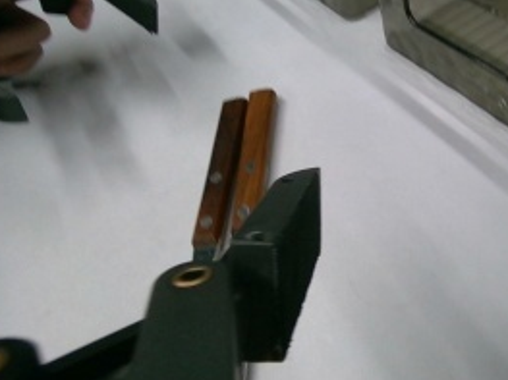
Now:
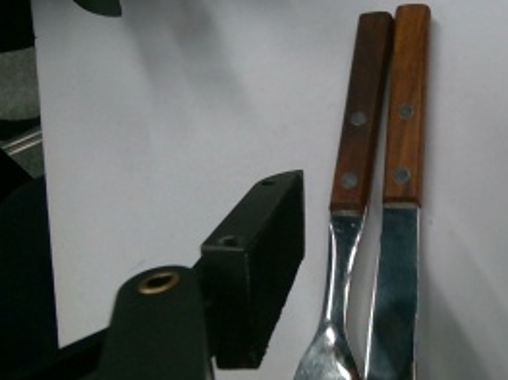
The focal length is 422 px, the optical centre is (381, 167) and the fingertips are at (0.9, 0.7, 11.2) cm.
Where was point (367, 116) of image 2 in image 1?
[223, 175]
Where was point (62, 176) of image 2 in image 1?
out of view
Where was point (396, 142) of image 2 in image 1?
[241, 190]
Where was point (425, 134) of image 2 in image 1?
[270, 182]
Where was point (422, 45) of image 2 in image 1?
[265, 118]
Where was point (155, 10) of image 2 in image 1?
[70, 116]
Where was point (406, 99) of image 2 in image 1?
[250, 158]
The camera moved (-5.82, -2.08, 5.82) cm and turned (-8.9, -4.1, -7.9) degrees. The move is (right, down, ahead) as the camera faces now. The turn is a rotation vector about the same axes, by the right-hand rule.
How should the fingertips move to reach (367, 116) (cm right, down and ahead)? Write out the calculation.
In image 1: (223, 175)
Lens distortion: small
Without the rotation = (223, 175) rotated by (8.9, 4.1, 7.9) degrees = (260, 90)
Parallax in x = 260 - 367 = -107 px
Pixels from centre = 260 - 381 = -121 px
Depth = (focal length · move right - pixels from centre · move ahead) / parallax = (422 · (-5.82) - (-121) · 5.82) / (-107) = (-2456.04 - (-704.22)) / (-107) = -1751.82 / (-107) = 16.4 cm
Right of the camera = (x - centre x) · depth / focal length = (367 - 381) · 16.4 / 422 = -0.5 cm
Down from the camera = (y - centre y) · depth / focal length = (116 - 167) · 16.4 / 422 = -2.0 cm
From the fingertips = (right, down, depth) - fingertips = (-0.5, -2.0, 16.4) - (0.9, 0.7, 11.2) = (-1.4, -2.7, 5.2) cm
Between the fingers? no
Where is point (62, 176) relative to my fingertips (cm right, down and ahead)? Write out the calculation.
In image 1: out of view, so can't triangulate
Depth by eye ≈ 18.1 cm
Right of the camera ≈ -13.9 cm
Down from the camera ≈ 0.4 cm
From the fingertips = (right, down, depth) - fingertips = (-13.9, 0.4, 18.1) - (0.9, 0.7, 11.2) = (-14.8, -0.3, 6.9) cm
Between the fingers? no
